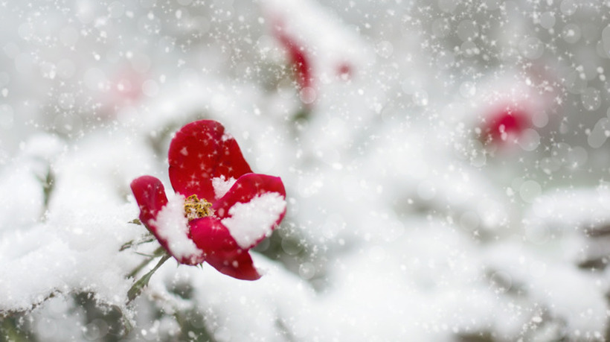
What does the red petal located at (203, 159) measure across?
=> 31 mm
If you stretched a string from the red petal located at (203, 159) straight to the red flower located at (211, 202), how long would it be?
=> 20 mm
is the red flower located at (211, 202) thinner than 90 mm across
=> yes
